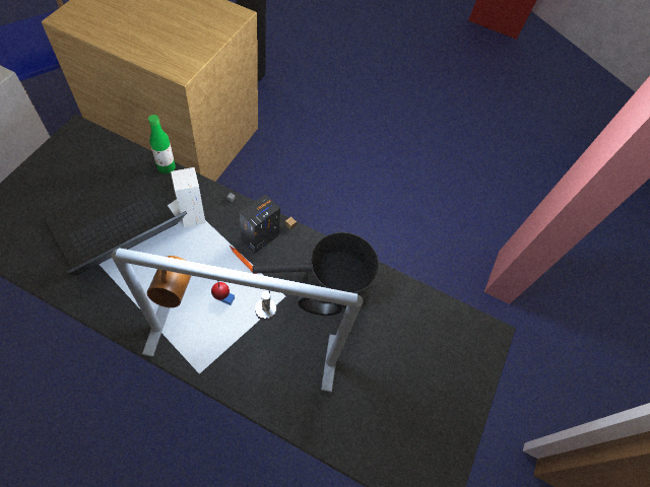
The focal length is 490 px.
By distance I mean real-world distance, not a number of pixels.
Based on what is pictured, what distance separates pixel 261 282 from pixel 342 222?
1.74m

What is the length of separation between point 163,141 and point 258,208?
39.4 cm

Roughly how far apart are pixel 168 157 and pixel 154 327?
574mm

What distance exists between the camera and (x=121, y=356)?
2.21 m

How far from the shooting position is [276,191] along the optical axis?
2759 mm

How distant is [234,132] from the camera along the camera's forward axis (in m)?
2.67

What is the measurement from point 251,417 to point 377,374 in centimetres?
36.4

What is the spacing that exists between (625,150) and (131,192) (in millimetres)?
1592

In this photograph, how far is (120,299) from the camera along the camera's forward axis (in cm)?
141.0

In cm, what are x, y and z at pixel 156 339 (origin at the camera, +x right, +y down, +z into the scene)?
(-46.8, 26.6, 135.1)

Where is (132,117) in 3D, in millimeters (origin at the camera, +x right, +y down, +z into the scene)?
(-949, -622, 2389)

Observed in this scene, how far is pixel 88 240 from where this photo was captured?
1.48 metres

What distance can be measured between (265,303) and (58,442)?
1.53m

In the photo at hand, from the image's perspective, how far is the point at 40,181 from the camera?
1.58 meters

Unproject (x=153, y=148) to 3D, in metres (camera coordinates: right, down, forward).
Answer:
(-0.544, -0.301, 1.543)

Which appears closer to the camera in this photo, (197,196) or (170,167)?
(197,196)

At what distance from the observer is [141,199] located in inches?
61.86

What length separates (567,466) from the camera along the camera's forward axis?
193.4 centimetres

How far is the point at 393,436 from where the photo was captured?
1310 millimetres

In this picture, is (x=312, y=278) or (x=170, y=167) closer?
(x=312, y=278)
